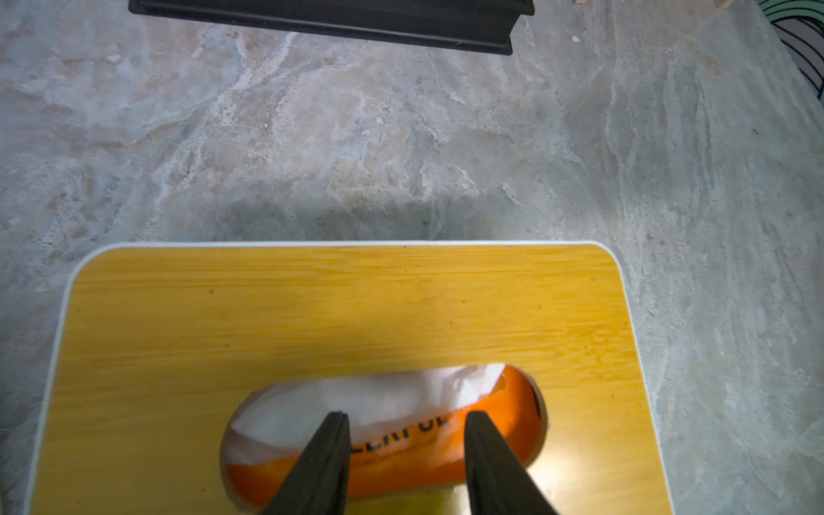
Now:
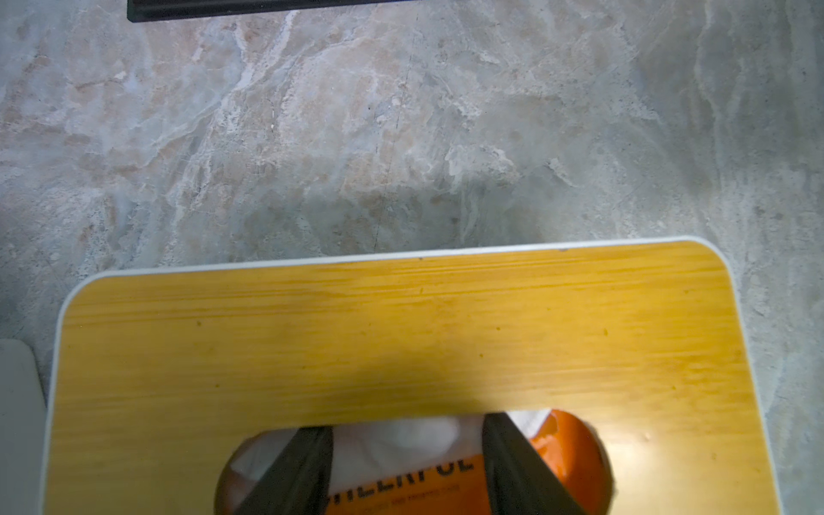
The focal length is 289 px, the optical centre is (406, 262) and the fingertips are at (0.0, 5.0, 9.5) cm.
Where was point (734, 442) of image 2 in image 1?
[625, 385]
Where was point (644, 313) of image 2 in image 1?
[565, 294]
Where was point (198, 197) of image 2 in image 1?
[186, 179]
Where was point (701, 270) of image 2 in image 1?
[601, 265]
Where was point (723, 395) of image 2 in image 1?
[617, 352]
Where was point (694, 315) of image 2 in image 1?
[597, 296]
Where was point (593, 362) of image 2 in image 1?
[531, 328]
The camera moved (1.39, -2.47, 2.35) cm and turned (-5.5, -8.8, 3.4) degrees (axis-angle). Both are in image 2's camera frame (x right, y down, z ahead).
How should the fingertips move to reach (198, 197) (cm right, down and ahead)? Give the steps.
Same point in image 1: (186, 179)
Lens distortion: small
Without the rotation = (186, 179) rotated by (5.5, 8.8, -3.4) degrees = (239, 169)
Shift in x = 239 - 198 = 41 px
Pixels from centre = 239 - 406 = -167 px
Depth = (focal length · move right - pixels from centre · move ahead) / shift = (289 · 1.39 - (-167) · 2.35) / 41 = (401.71 - (-392.45)) / 41 = 794.16 / 41 = 19.4 cm
Right of the camera ≈ -14.0 cm
Down from the camera ≈ -4.1 cm
Offset = (right, down, depth) - fingertips = (-14.0, -4.1, 19.4) - (0.0, 5.0, 9.5) = (-14.0, -9.1, 9.9) cm
Between the fingers? no
